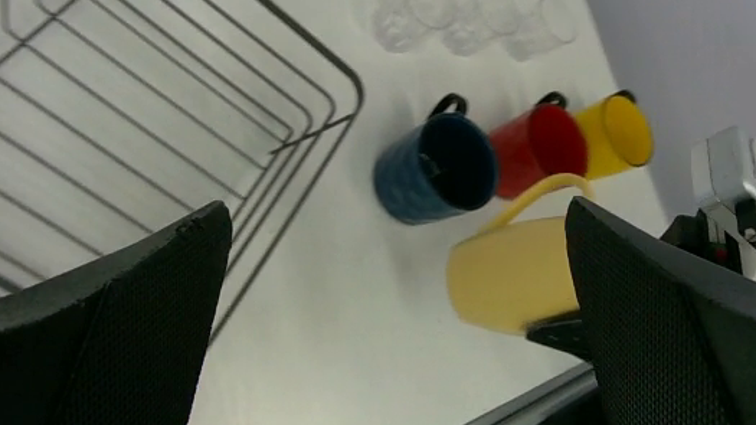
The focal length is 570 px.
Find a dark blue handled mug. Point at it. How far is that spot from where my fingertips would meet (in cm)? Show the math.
Where the fingertips would meet: at (394, 211), depth ≈ 14.9 cm
Dark blue handled mug: at (428, 192), depth ≈ 47.4 cm
Forward = object depth - fingertip depth = 47.4 - 14.9 = 32.5 cm
Right of the fingertips ≈ 2.5 cm
Down from the fingertips ≈ 2.5 cm
Distance = sqrt(forward^2 + right^2 + down^2) = sqrt(32.5^2 + 2.5^2 + 2.5^2) = 32.7 cm
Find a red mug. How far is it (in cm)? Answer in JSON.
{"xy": [527, 149], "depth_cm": 55.2}
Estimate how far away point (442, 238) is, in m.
0.562
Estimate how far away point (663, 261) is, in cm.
9.8
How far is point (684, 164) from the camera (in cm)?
83.0
